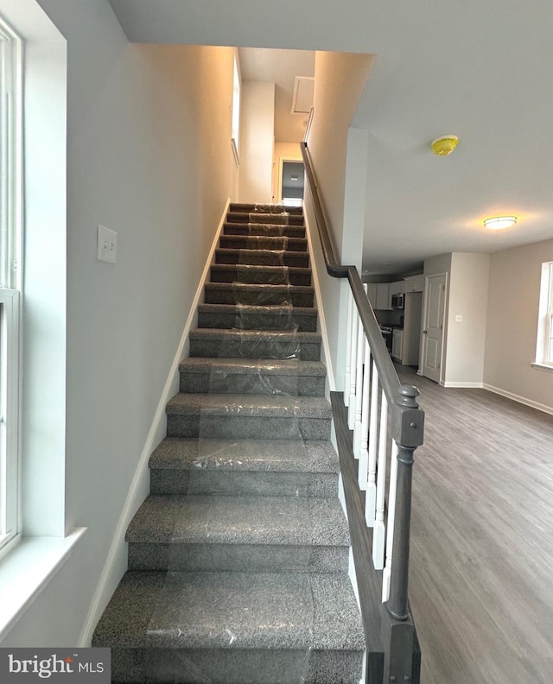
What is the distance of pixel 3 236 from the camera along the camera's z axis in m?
0.93

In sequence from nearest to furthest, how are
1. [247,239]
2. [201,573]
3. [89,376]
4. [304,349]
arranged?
1. [89,376]
2. [201,573]
3. [304,349]
4. [247,239]

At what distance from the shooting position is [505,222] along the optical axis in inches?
147

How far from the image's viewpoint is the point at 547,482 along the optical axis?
2803mm

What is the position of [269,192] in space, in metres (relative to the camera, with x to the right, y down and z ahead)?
(-0.13, -2.68, 6.21)

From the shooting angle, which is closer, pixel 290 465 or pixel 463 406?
pixel 290 465

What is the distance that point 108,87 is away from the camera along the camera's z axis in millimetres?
1189

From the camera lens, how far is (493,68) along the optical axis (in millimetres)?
1435

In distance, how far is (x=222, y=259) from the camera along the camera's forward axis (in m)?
3.42

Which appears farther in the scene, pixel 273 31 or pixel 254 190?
pixel 254 190

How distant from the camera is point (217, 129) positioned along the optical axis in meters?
3.38

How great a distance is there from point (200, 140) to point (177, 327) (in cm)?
152

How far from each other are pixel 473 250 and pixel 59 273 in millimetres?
6396

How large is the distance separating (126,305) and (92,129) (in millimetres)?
608

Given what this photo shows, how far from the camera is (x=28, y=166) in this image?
3.10ft

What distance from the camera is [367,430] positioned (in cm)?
161

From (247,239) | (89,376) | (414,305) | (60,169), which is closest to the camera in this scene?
(60,169)

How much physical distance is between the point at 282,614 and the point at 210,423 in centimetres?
93

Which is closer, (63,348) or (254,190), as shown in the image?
(63,348)

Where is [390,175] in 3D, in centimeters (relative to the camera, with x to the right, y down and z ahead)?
(87, -127, 266)

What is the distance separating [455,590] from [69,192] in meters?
2.30

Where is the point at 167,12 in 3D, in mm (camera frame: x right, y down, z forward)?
(-378, -1140, 1204)

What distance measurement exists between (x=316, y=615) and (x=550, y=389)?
4.98m
